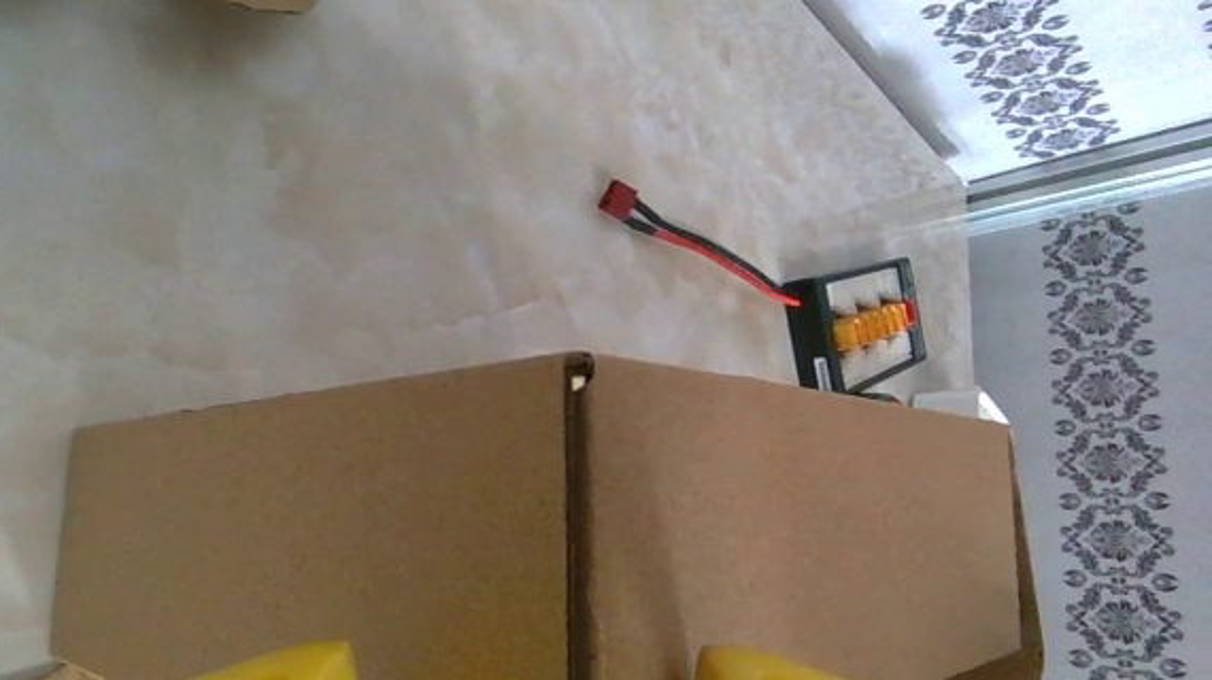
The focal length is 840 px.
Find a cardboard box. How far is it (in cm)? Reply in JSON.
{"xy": [528, 538], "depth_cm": 9.2}
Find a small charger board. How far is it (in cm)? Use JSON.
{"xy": [855, 326], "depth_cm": 44.5}
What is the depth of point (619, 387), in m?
0.097
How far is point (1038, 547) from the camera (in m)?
0.658
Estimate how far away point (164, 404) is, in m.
0.206
